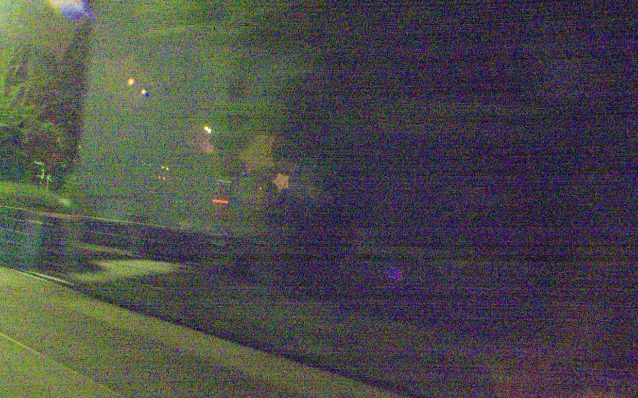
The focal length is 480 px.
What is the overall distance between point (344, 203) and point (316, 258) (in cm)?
115

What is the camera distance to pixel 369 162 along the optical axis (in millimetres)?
12391

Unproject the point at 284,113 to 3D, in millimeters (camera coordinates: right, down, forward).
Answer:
(-431, -1011, 6043)

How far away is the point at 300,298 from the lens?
326 inches

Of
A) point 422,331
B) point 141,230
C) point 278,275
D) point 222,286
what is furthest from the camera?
point 141,230

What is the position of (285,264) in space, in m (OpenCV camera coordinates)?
(-0.59, 1.13, 8.49)

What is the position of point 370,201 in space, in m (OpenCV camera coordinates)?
(1.32, 0.08, 12.26)

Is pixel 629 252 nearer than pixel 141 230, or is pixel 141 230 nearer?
pixel 629 252

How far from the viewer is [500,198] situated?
11976 mm

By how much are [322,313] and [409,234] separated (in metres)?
5.72

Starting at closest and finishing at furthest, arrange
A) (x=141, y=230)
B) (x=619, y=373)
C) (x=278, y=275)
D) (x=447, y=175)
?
(x=619, y=373) → (x=278, y=275) → (x=447, y=175) → (x=141, y=230)

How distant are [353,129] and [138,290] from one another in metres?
4.26

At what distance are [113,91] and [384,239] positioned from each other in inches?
357

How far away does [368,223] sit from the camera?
40.3 feet

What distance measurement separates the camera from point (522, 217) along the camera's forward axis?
10114mm

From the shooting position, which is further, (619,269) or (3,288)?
(3,288)

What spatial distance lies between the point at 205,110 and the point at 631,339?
11106 mm

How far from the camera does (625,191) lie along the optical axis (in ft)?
18.1

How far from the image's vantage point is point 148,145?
44.5ft

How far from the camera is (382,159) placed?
1233cm

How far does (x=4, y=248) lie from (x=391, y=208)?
334 inches

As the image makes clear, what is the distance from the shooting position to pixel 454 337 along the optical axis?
21.1 ft

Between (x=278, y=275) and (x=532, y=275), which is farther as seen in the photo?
(x=532, y=275)
